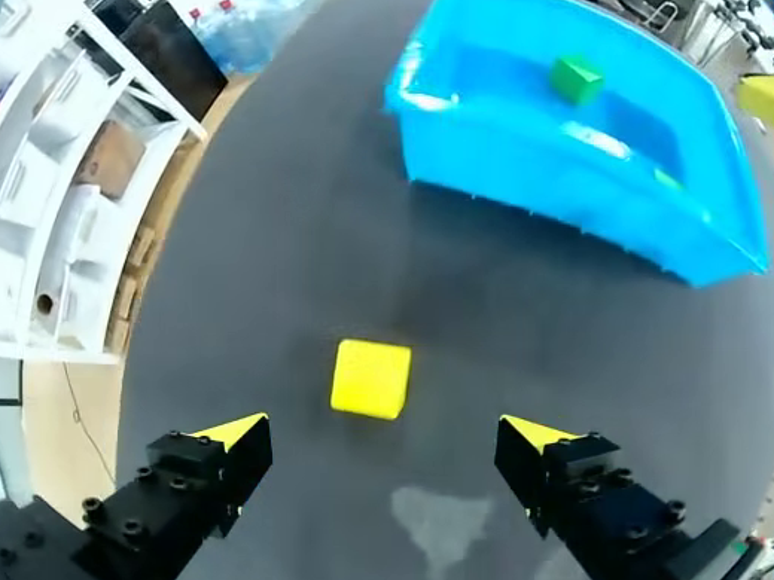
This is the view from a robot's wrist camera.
To push the green cube at (578, 82) toward the yellow cube at (369, 387), should I put my hand on the right or left side of the green cube at (578, 82), as seen from the camera?
right
If this photo were rotated 90 degrees counterclockwise, would the green cube at (578, 82) be above or below the yellow cube at (369, 387)?
above
Which has less clearance from the photo's bottom edge, the green cube at (578, 82) or the yellow cube at (369, 387)?
the yellow cube
